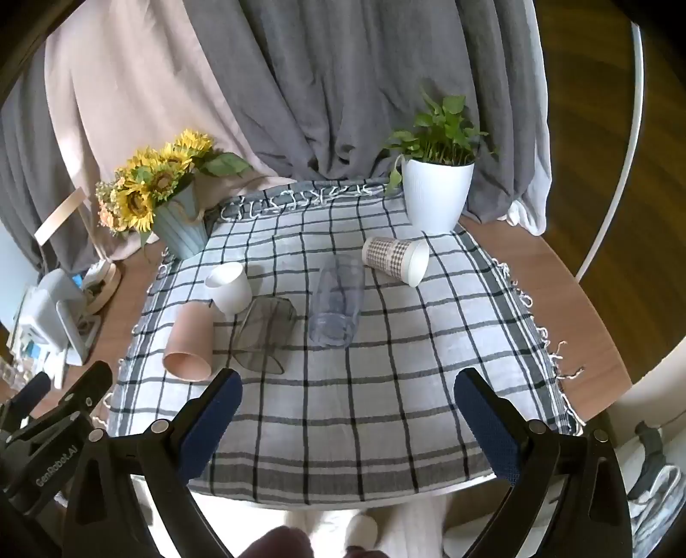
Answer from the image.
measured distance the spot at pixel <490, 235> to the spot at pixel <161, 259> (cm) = 80.2
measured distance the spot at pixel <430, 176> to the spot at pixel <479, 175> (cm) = 18.9
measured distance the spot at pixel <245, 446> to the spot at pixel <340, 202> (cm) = 53.6
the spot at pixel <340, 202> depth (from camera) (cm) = 60.3
